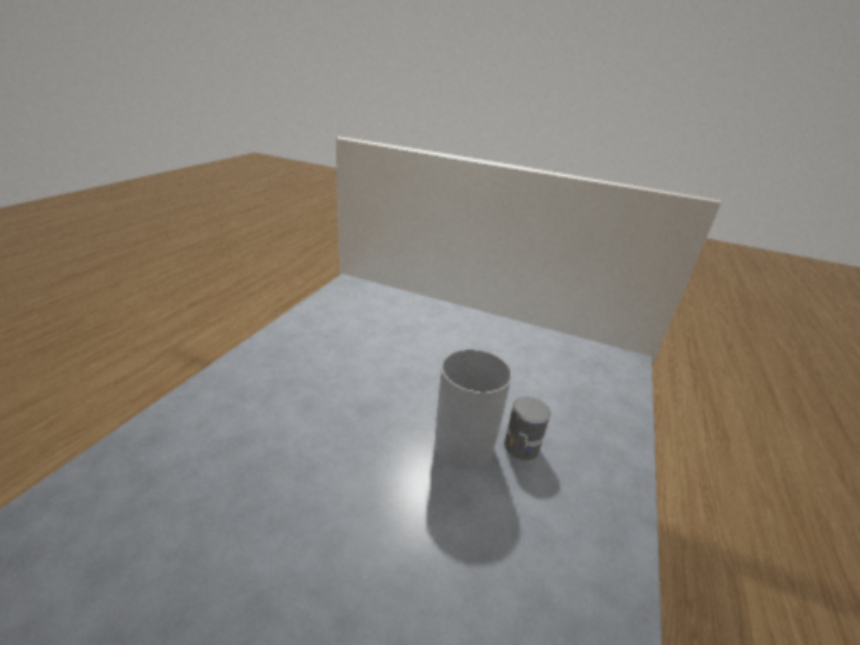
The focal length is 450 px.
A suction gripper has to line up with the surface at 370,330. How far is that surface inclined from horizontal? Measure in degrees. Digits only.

0

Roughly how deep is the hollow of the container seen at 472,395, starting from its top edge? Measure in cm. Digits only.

19.3

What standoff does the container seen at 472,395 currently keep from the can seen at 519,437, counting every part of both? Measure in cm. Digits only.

1.9

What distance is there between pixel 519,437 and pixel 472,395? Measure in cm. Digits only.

17.2

